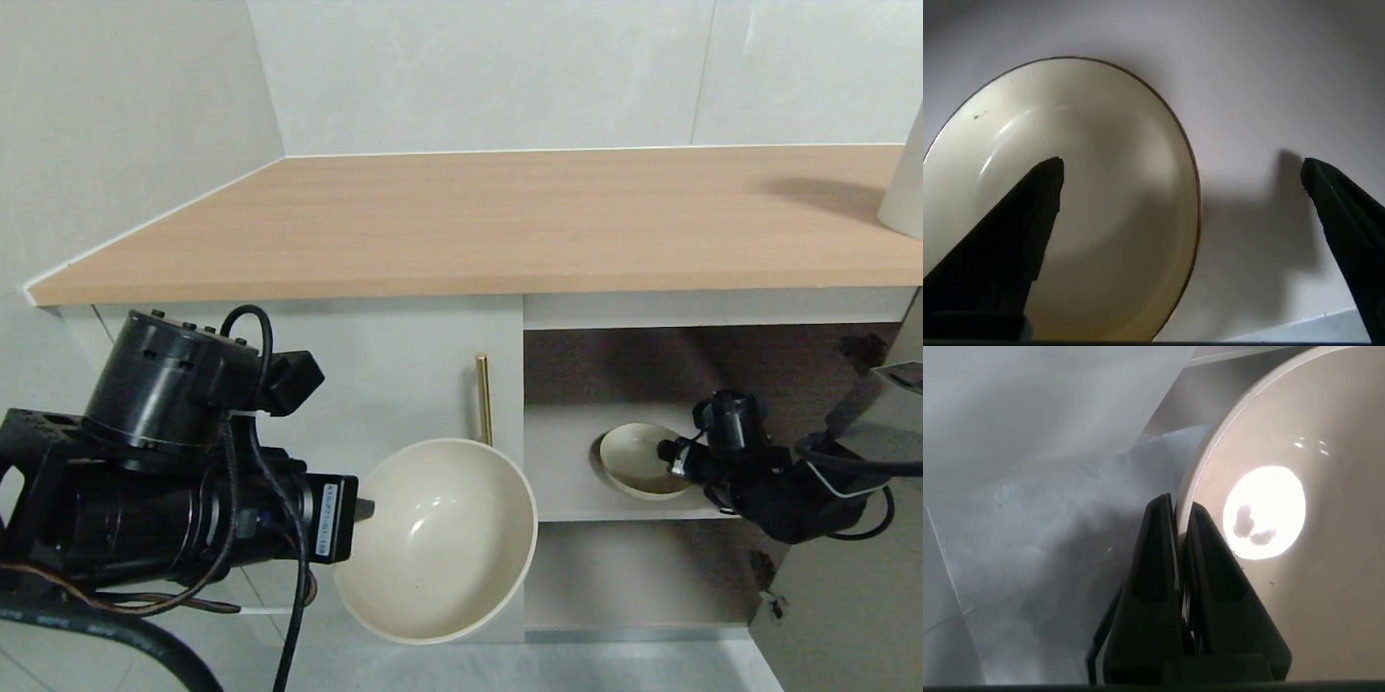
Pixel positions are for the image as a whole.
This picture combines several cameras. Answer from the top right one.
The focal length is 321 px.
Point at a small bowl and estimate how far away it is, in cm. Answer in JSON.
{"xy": [1075, 184], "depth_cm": 17.9}
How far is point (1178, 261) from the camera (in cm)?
15.8
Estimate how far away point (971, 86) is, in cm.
23.3
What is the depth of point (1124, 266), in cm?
16.7
